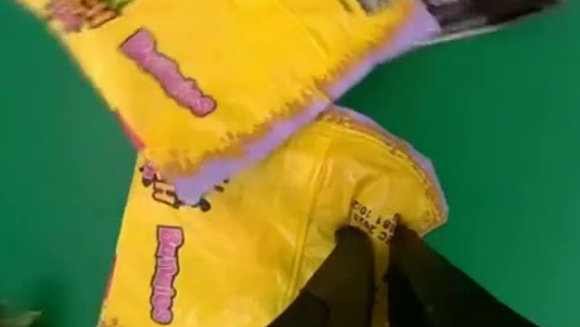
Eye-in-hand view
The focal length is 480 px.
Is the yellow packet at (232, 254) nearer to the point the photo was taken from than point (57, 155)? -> yes
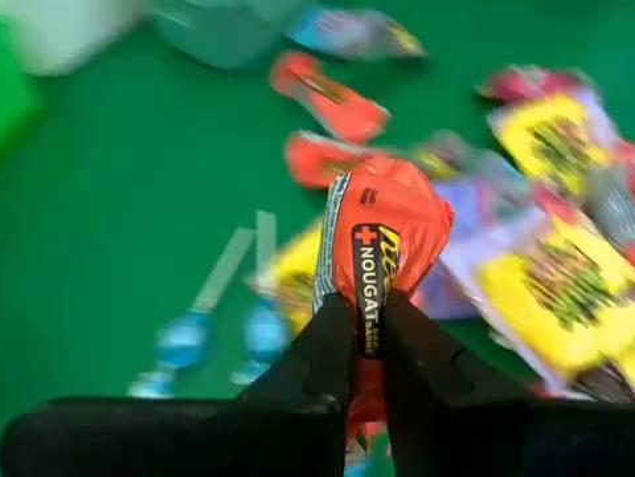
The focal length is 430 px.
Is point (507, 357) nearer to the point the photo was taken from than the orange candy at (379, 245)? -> no
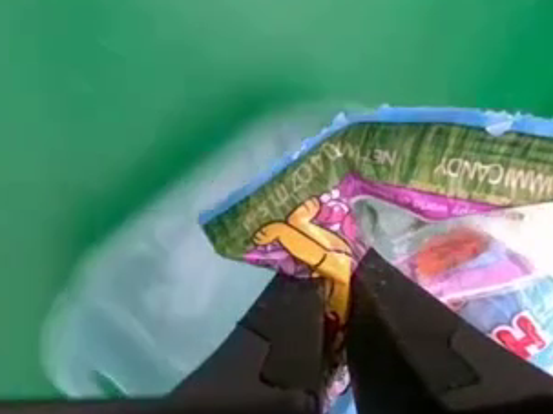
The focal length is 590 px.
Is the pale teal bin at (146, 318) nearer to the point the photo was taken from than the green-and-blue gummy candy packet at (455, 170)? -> no
